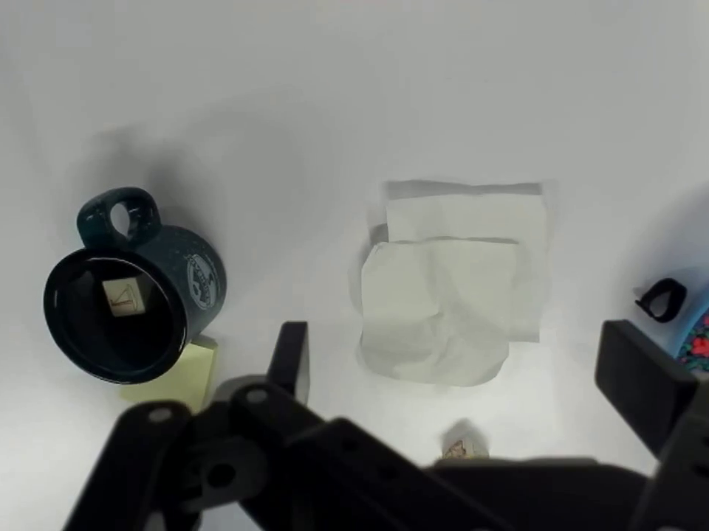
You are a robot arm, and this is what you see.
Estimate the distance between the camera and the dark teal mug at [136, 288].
approximately 420 millimetres
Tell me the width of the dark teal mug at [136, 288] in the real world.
approximately 94 millimetres
